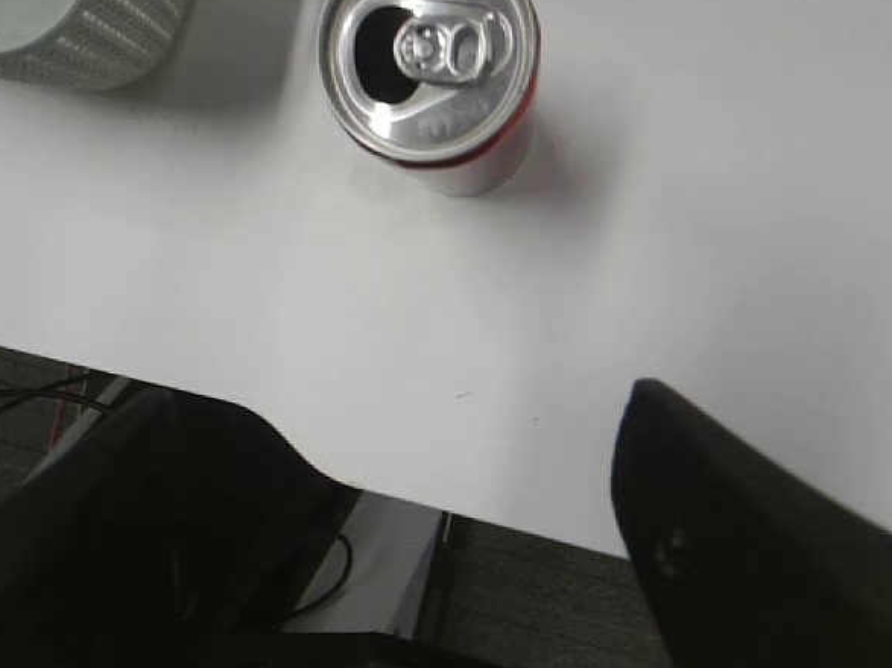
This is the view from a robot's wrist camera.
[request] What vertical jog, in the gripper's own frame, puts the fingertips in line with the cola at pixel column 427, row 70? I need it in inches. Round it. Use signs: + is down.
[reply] -2
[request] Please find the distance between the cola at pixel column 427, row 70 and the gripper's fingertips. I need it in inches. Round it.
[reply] 4
